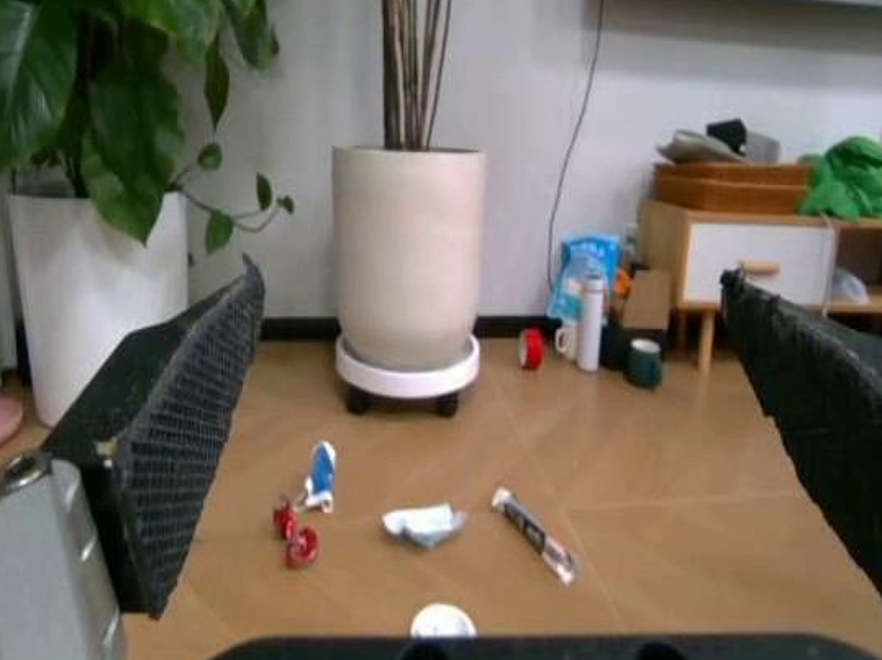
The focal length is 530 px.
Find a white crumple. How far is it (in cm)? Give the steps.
Pixel: (420, 524)
Endpoints: (385, 532), (463, 522)
Size in pixels = √((463 - 385)² + (532 - 522)²) = 79 px
Actual size ≈ 14.1 cm
Distance = focal length · actual size / size in pixels = 530 · 14.1 / 79 = 94.6 cm
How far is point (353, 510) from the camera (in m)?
1.024
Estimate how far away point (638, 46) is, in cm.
178.4
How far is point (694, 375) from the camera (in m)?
1.634
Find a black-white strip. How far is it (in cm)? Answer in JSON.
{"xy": [535, 534], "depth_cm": 94.2}
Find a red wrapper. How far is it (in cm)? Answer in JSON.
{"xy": [300, 546], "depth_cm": 89.1}
